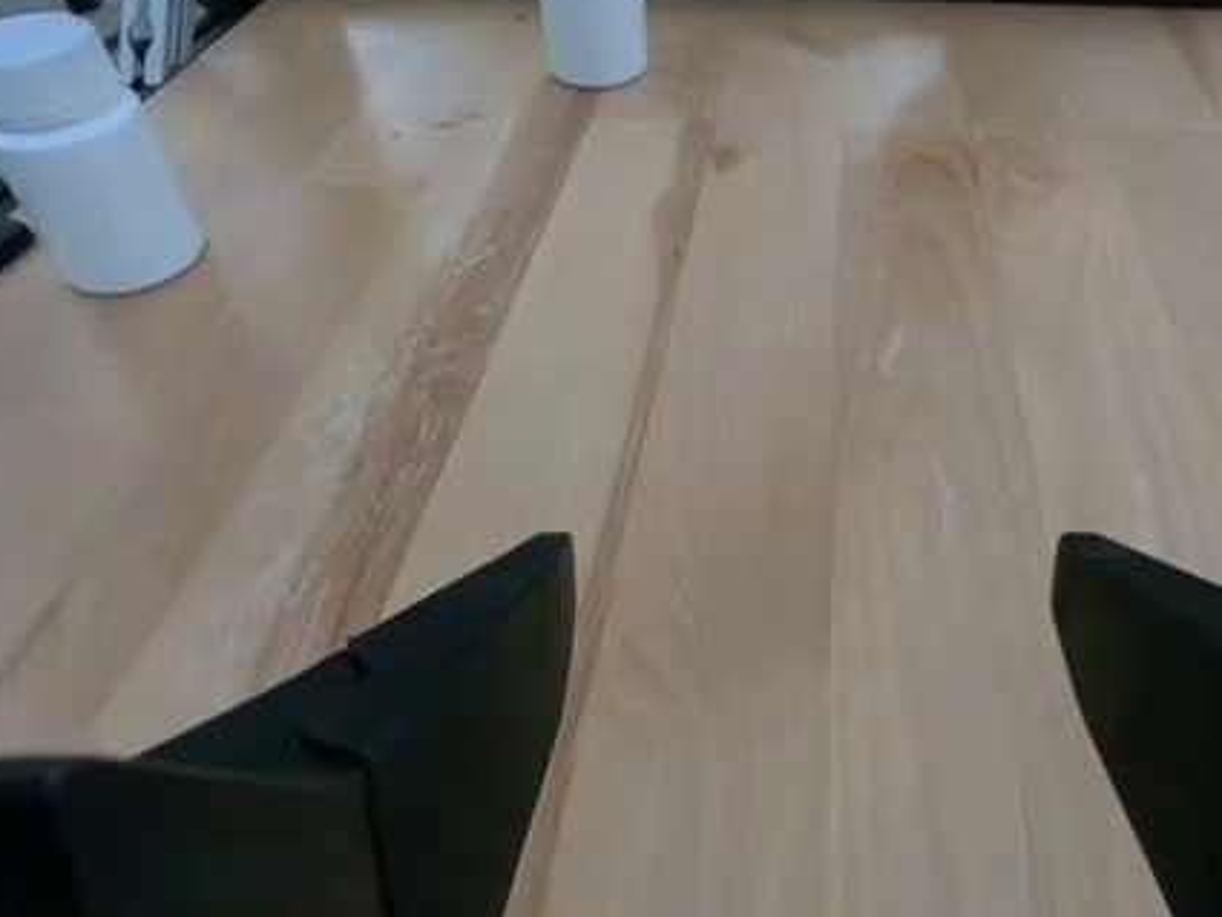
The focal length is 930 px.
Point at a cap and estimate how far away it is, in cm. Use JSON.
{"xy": [30, 64], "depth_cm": 23.4}
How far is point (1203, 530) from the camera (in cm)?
20.7
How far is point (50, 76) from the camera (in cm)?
23.7
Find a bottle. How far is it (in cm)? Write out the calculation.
Location: (67, 136)
Edges: (10, 183), (143, 115)
Apparent span = √((143 − 10)² + (183 − 115)²) = 149 px
Real span ≈ 3.9 cm
Distance = focal length × real span / apparent span = 930 × 3.9 / 149 = 24.3 cm
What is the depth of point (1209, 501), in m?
0.21
